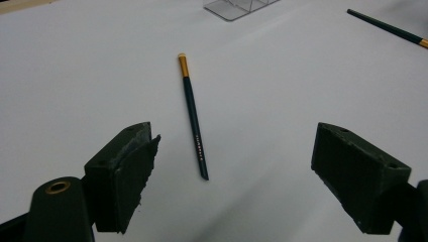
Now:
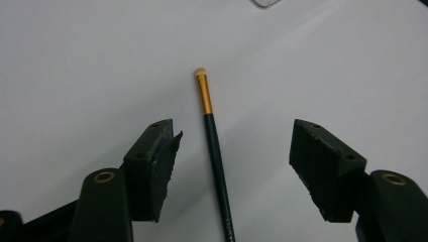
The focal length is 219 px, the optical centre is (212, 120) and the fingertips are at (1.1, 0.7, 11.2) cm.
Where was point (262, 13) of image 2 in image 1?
[229, 25]
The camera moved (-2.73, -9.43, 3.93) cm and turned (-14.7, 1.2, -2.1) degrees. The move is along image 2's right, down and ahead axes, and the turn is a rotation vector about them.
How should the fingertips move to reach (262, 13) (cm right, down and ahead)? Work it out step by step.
Match in image 1: (229, 25)
Lens distortion: small
Without the rotation = (229, 25) rotated by (14.7, -1.2, 2.1) degrees = (232, -51)
Disparity in y = -51 - 13 = -64 px
Pixels from centre = -51 - 120 = -171 px
Depth = (focal length × move down - pixels from centre × move ahead) / disparity = (219 × (-9.43) - (-171) × 3.93) / (-64) = (-2065.17 - (-672.03)) / (-64) = -1393.14 / (-64) = 21.8 cm
Right of the camera = (x - centre x) × depth / focal length = (262 - 212) × 21.8 / 219 = 5.0 cm
Down from the camera = (y - centre y) × depth / focal length = (13 - 120) × 21.8 / 219 = -10.7 cm
From the fingertips = (right, down, depth) - fingertips = (5.0, -10.7, 21.8) - (1.1, 0.7, 11.2) = (3.9, -11.4, 10.6) cm
Is that point where the fingertips would close? no
